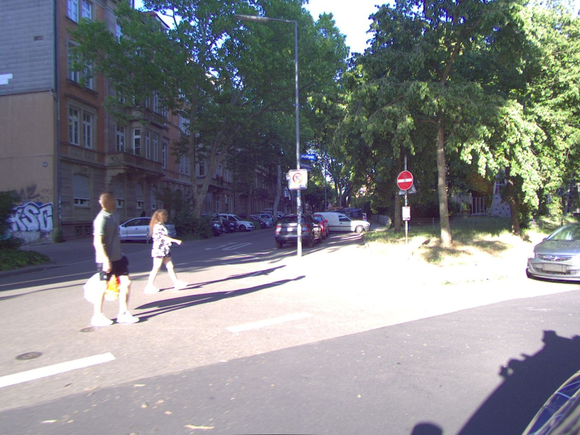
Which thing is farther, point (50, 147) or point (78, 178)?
point (78, 178)

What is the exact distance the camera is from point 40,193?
19608 millimetres

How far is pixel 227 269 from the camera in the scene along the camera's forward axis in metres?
10.3

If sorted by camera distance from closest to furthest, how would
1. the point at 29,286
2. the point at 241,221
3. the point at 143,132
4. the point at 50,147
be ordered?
1. the point at 29,286
2. the point at 50,147
3. the point at 143,132
4. the point at 241,221

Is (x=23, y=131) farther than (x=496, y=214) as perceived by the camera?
No

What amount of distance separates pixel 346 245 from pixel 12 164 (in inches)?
758

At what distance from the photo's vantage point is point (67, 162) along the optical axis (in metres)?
20.6

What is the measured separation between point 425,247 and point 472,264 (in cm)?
192

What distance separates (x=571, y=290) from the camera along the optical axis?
7.59 meters

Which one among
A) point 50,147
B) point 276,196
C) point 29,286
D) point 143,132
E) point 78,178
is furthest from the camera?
point 276,196

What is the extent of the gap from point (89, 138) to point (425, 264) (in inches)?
848

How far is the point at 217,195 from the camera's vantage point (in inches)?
1757

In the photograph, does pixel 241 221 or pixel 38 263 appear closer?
pixel 38 263

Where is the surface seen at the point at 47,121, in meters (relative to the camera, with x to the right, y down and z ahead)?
(-13.61, -5.18, 19.65)

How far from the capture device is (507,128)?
11947 mm

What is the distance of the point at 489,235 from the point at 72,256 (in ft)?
56.4

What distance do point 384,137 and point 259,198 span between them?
157 ft

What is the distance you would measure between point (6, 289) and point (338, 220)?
2145 centimetres

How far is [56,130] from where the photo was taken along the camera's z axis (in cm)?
1982

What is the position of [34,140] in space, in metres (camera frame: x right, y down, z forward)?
(-14.43, -4.18, 19.75)

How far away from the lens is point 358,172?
21523mm

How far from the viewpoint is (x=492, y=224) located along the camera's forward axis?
2401 centimetres

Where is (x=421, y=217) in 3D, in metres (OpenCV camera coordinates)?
(9.58, 0.00, 26.72)
